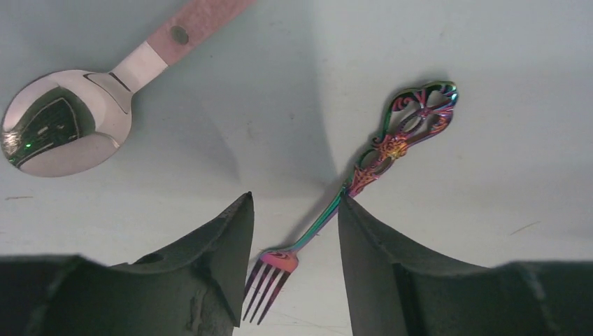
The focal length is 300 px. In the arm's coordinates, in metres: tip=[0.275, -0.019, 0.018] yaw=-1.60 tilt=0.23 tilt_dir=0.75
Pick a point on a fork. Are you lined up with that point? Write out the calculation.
Fork: pixel (392, 143)
Spot straight below the gripper: (299, 187)
Error right in the picture ≈ 0.040 m
Error up in the picture ≈ 0.035 m
Picture right, in the arm's axes = (cos(yaw), sin(yaw)) = (cos(-1.60), sin(-1.60)) = (-0.029, -1.000)
Picture up, in the arm's axes = (-sin(yaw), cos(yaw)) = (1.000, -0.029)
Move = error right × picture right + error up × picture up = 0.040 × (-0.029, -1.000) + 0.035 × (1.000, -0.029) = (0.034, -0.041) m
Goal = tip + move = (0.275, -0.019) + (0.034, -0.041) = (0.309, -0.060) m
Length of the move = √(0.034² + (-0.041)²) = 0.053 m
Lined up (within 0.02 m)? 0.053 ≥ 0.02, so no
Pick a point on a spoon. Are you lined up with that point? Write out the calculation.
Spoon: pixel (63, 129)
Spot straight below the gripper: (299, 187)
Error right in the picture ≈ -0.094 m
Error up in the picture ≈ 0.041 m
Picture right, in the arm's axes = (cos(yaw), sin(yaw)) = (cos(-1.60), sin(-1.60)) = (-0.029, -1.000)
Picture up, in the arm's axes = (-sin(yaw), cos(yaw)) = (1.000, -0.029)
Move = error right × picture right + error up × picture up = -0.094 × (-0.029, -1.000) + 0.041 × (1.000, -0.029) = (0.044, 0.093) m
Goal = tip + move = (0.275, -0.019) + (0.044, 0.093) = (0.319, 0.074) m
Length of the move = √(0.044² + 0.093²) = 0.103 m
Lined up (within 0.02 m)? 0.103 ≥ 0.02, so no
